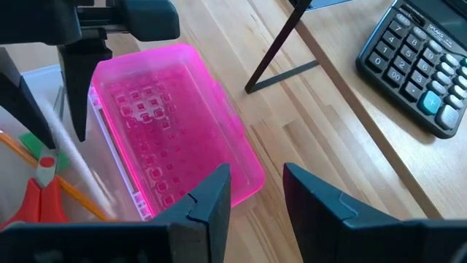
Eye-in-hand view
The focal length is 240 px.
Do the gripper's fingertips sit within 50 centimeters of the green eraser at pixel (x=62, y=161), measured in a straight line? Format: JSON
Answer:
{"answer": true}
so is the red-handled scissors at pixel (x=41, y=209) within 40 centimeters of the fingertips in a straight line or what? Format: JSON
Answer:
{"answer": true}
